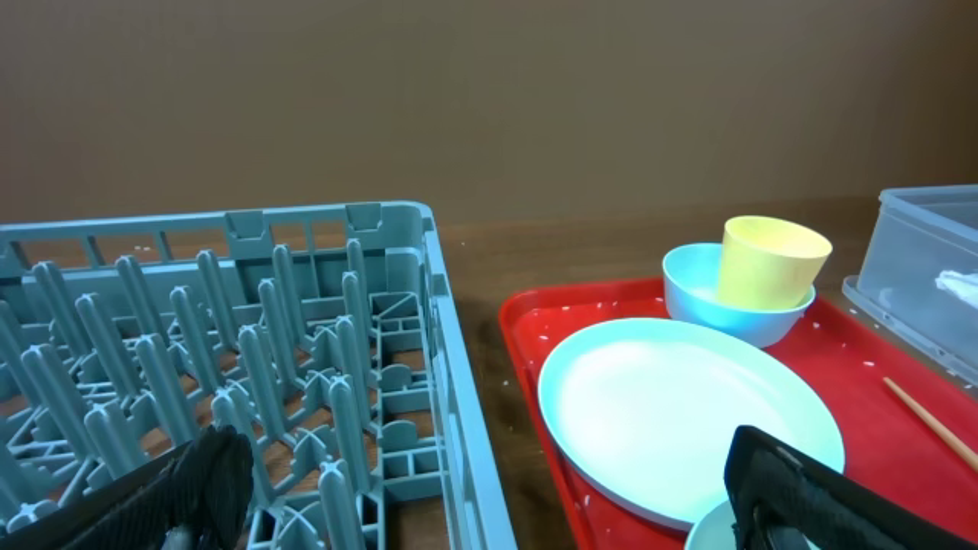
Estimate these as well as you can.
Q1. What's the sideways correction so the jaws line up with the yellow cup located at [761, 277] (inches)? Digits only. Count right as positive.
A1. 8.2

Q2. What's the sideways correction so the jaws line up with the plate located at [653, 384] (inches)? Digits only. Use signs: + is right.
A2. 4.8

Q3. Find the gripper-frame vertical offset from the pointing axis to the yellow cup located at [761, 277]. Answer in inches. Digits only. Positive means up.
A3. -3.8

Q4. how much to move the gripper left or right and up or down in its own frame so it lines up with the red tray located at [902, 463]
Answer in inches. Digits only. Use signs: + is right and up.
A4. (10.2, -6.7)

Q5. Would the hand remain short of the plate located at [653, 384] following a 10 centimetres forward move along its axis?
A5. Yes

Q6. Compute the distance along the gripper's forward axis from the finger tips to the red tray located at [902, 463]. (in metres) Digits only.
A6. 0.156

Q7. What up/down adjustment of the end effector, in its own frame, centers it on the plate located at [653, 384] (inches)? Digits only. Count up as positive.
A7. -6.4

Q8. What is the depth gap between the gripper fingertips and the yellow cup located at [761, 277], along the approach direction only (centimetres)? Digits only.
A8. 27.1

